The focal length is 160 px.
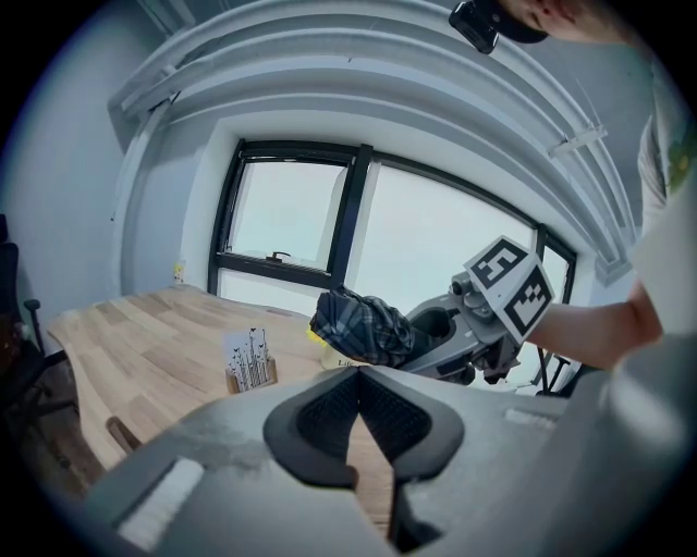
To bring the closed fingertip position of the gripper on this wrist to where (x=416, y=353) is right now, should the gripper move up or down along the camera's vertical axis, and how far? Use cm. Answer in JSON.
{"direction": "down", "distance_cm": 2.5}

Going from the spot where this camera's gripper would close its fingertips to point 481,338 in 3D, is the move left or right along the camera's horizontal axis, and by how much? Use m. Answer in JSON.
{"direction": "right", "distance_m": 0.114}

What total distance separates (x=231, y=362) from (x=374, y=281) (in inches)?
35.75

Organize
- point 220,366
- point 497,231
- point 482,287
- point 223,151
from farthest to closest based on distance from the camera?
point 497,231, point 223,151, point 220,366, point 482,287

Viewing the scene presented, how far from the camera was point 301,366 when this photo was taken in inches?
15.83

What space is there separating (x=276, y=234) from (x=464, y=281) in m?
1.113

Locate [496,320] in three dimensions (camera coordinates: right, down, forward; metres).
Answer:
(0.139, 0.038, 0.125)

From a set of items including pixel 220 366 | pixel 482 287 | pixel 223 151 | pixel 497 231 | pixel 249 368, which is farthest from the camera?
pixel 497 231

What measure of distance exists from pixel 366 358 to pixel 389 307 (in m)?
0.058

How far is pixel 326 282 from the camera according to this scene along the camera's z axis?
99.2cm

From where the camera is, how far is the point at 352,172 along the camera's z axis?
90.2cm

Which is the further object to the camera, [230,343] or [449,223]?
[449,223]

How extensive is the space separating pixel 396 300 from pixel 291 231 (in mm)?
840

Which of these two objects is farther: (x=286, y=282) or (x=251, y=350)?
(x=286, y=282)

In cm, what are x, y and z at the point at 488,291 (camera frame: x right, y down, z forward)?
(12.6, 0.9, 12.5)

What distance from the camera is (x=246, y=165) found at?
93.9 centimetres

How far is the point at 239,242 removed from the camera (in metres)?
1.041

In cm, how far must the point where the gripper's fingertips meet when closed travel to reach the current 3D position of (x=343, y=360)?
32.6

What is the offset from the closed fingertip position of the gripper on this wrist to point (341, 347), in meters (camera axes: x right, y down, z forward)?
(-0.017, 0.012, 0.043)

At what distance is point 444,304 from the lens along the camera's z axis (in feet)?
0.646

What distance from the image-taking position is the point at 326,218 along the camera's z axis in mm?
1000

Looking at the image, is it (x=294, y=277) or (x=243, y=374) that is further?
(x=294, y=277)

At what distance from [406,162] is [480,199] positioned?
628 millimetres

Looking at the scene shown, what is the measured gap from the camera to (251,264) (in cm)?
100.2

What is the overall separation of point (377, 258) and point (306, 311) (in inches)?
22.89

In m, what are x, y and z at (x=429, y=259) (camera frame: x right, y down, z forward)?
(0.523, -0.144, 1.029)

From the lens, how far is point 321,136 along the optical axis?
0.833 meters
